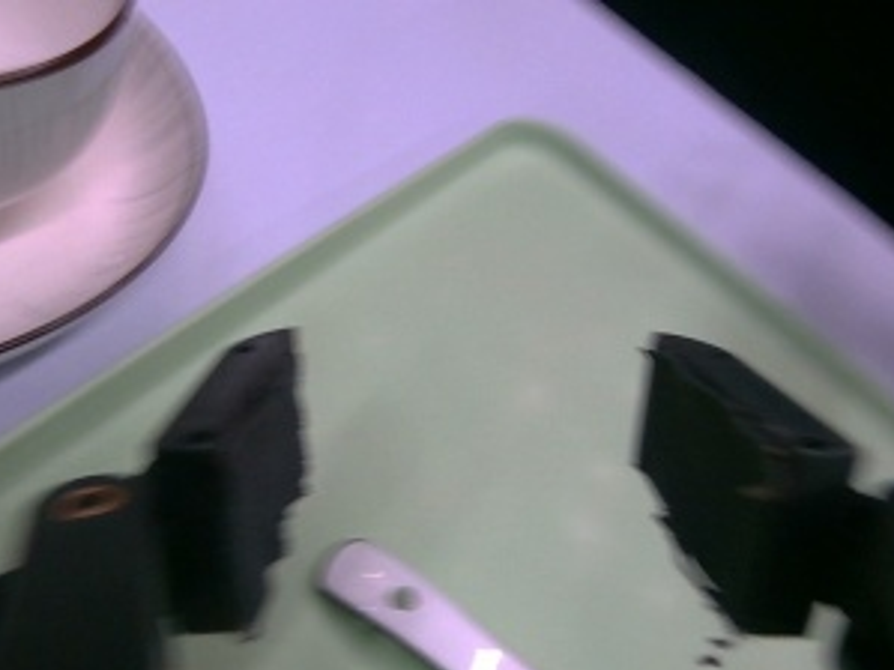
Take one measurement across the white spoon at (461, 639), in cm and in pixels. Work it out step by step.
Real size ≈ 1.4 cm
Endpoints: (439, 669), (475, 621)
Apparent size = √((475 − 439)² + (669 − 621)²) = 60 px
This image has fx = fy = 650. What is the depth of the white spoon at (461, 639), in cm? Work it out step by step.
Distance from the camera = focal length × real size / apparent size = 650 × 1.4 / 60 = 15.2 cm
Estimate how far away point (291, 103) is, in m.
0.27
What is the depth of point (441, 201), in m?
0.27
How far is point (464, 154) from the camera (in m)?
0.28
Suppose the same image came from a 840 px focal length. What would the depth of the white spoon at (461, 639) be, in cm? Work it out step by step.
Distance from the camera = focal length × real size / apparent size = 840 × 1.4 / 60 = 19.6 cm
